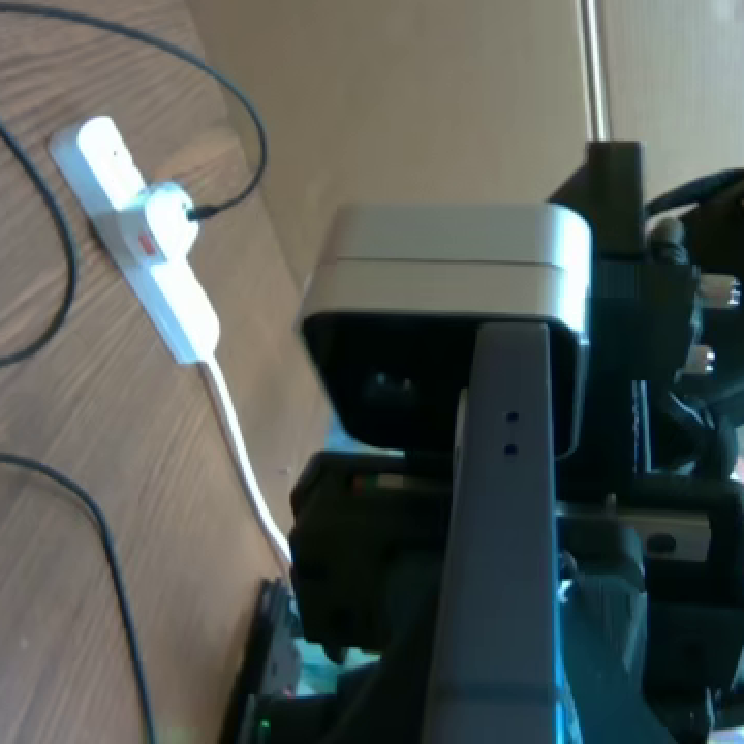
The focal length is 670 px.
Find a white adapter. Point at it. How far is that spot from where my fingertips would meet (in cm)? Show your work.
Where the fingertips would meet: at (464, 610), depth: about 9.5 cm
White adapter: at (141, 220), depth: about 48.7 cm
Forward = object depth - fingertip depth = 48.7 - 9.5 = 39.2 cm
Right of the fingertips: about -23.9 cm
Down from the fingertips: about -14.5 cm
Total distance = sqrt(forward^2 + right^2 + down^2) = sqrt(39.2^2 + (-23.9)^2 + (-14.5)^2) = 48.1 cm
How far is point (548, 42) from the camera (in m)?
0.773
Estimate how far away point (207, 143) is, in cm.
72.6
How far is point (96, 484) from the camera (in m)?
0.450
